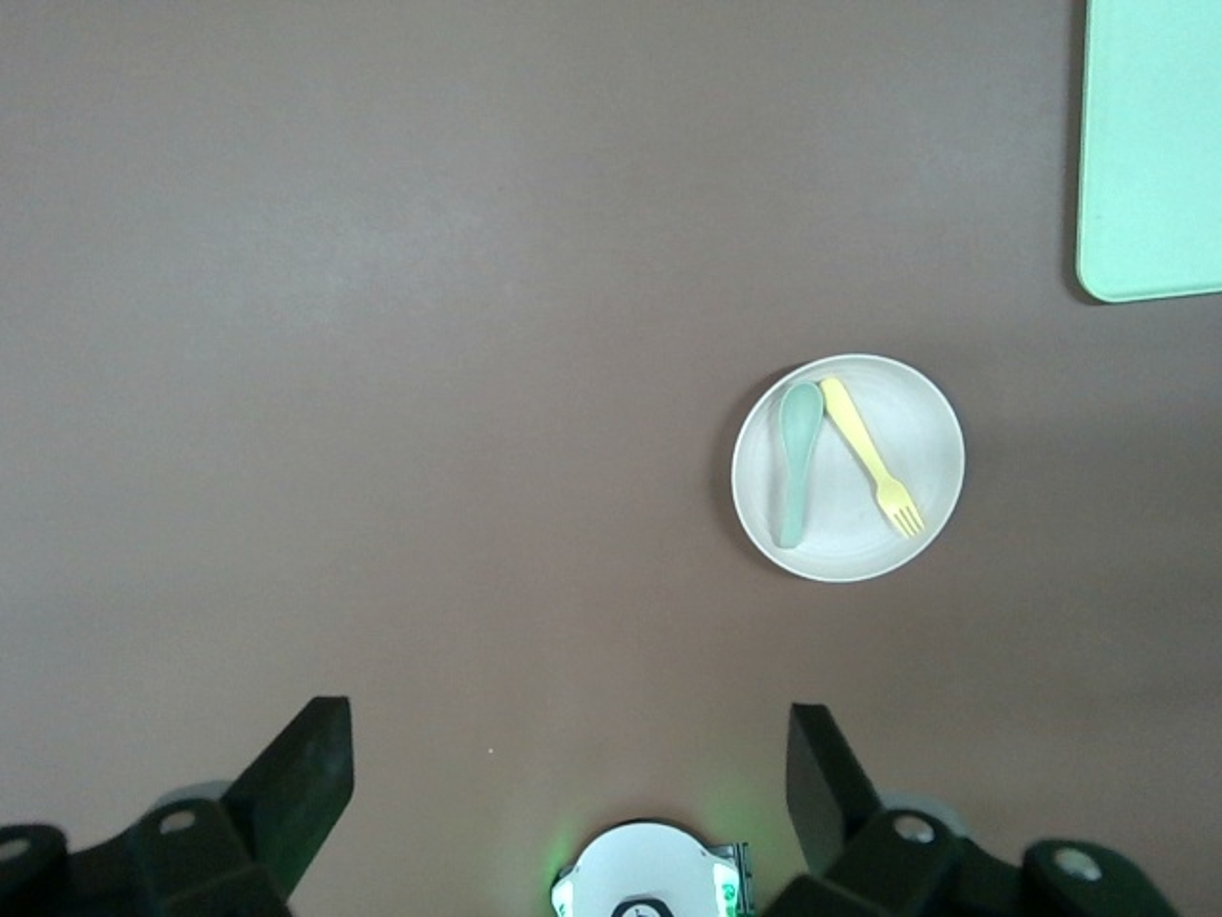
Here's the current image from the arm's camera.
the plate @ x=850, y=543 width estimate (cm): 20.1
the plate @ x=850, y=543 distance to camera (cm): 66.1
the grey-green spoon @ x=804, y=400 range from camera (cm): 62.2
